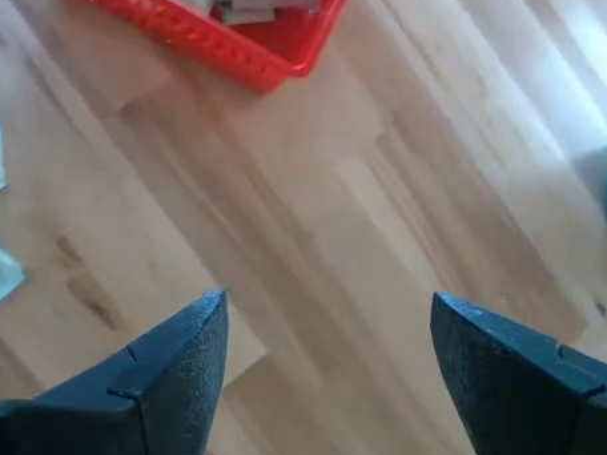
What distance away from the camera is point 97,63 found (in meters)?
0.215

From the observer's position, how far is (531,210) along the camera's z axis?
10.49 inches

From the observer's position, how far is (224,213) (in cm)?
22.1

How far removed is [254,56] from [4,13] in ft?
0.441

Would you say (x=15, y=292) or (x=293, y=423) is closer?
(x=15, y=292)

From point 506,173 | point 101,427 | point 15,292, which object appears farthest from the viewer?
point 506,173

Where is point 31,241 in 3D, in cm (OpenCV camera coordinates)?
(-12.8, 0.7, 19.7)

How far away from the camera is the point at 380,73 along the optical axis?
25.3 centimetres

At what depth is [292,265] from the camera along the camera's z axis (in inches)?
8.89

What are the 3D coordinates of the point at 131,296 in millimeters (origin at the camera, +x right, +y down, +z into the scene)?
(-83, 33, 205)

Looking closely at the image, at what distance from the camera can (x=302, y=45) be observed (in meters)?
0.216

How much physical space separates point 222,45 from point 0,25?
0.384ft

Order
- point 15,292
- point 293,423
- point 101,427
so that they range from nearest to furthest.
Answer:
point 101,427, point 15,292, point 293,423

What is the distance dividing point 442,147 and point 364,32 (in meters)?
0.081

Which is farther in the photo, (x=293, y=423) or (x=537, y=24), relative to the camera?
(x=537, y=24)

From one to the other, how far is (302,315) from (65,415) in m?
0.185

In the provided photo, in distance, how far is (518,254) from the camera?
260mm

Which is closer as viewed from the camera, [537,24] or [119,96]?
[119,96]

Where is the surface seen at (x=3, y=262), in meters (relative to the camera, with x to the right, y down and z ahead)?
(-0.137, 0.016, 0.192)

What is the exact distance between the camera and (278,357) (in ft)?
0.715

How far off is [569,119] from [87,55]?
0.290 metres

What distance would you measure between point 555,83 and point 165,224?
10.24 inches

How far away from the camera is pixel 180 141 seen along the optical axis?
0.722 feet
